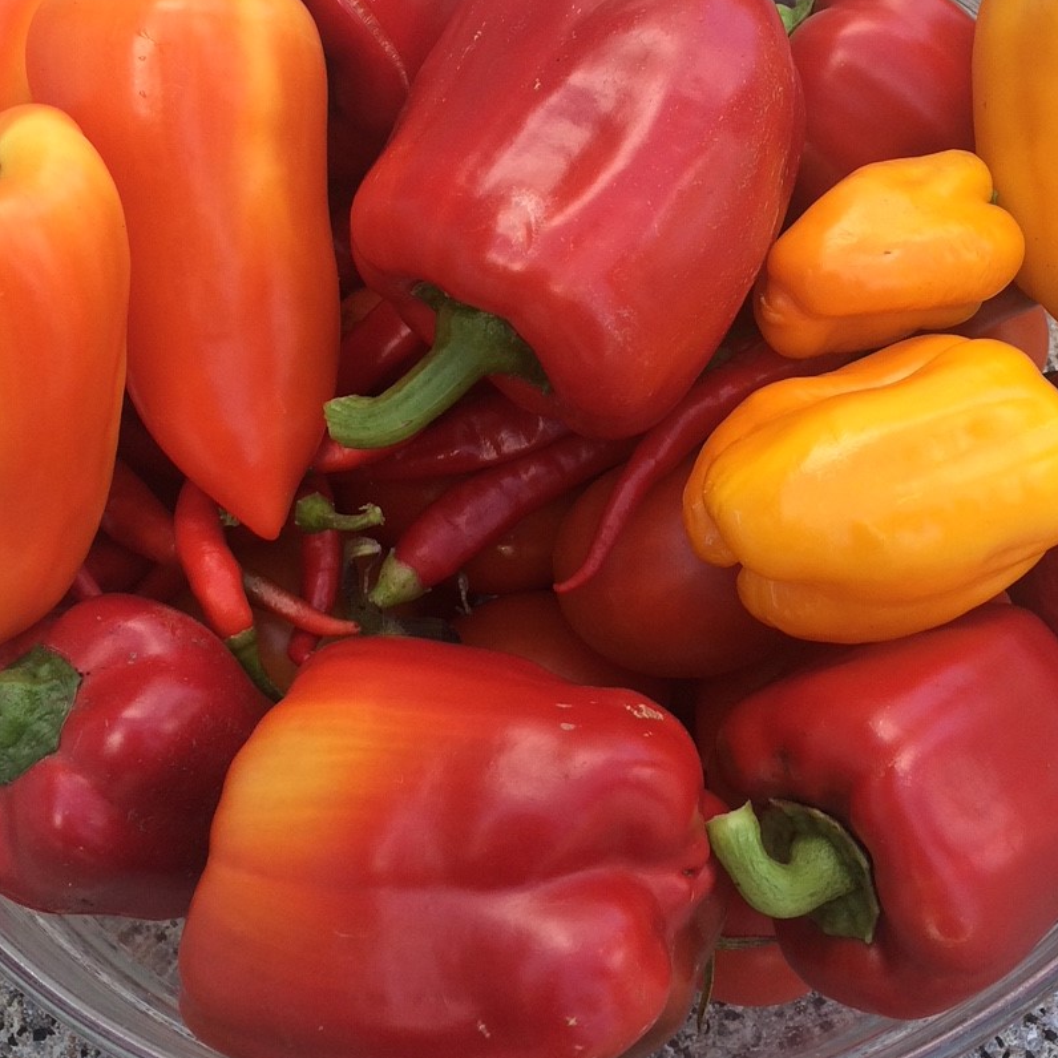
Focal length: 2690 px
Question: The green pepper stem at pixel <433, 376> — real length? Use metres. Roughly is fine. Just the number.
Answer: 0.04

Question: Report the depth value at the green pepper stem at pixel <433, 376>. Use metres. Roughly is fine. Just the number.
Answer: 0.51

